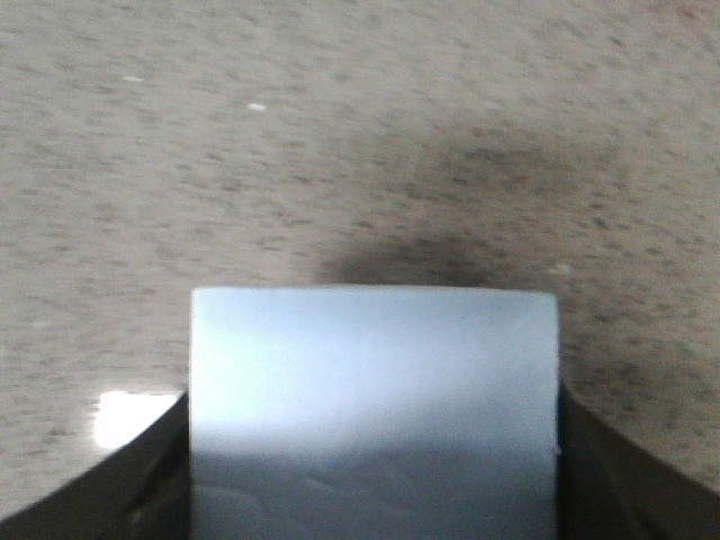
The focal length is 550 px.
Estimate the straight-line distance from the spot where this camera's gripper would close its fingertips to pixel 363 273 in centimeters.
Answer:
7.6

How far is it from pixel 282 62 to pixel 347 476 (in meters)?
0.152

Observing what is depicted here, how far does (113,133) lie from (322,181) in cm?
7.5

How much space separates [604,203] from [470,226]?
45 mm

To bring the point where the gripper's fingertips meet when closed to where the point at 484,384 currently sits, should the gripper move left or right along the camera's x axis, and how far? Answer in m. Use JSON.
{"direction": "right", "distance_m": 0.017}

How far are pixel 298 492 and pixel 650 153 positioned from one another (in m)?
0.166

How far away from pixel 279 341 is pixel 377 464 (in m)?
0.024

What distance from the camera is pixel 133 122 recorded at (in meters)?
0.194

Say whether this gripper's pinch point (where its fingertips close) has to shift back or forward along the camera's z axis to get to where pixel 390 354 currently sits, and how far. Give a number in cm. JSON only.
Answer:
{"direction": "back", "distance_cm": 3.0}

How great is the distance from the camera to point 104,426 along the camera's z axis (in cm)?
18.4

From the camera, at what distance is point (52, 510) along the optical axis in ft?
0.225

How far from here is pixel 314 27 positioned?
7.73 inches

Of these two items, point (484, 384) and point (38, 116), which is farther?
point (38, 116)

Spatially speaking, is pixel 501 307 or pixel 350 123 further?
pixel 350 123

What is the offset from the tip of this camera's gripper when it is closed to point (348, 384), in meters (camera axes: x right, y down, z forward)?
(-0.004, -0.012, -0.031)

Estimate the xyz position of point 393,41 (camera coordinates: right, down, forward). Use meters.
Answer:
(0.013, -0.076, 0.195)

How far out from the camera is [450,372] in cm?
8.6

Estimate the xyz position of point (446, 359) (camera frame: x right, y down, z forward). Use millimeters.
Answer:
(14, 16, 86)

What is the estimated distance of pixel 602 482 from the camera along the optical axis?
2.85 inches

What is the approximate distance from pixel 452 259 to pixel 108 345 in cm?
11.9

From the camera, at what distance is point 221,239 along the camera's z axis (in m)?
0.189

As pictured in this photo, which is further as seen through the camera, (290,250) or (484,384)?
(290,250)

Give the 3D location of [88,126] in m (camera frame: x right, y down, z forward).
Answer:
(-0.093, -0.045, 0.195)

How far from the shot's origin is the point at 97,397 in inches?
7.26

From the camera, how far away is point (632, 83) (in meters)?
0.191
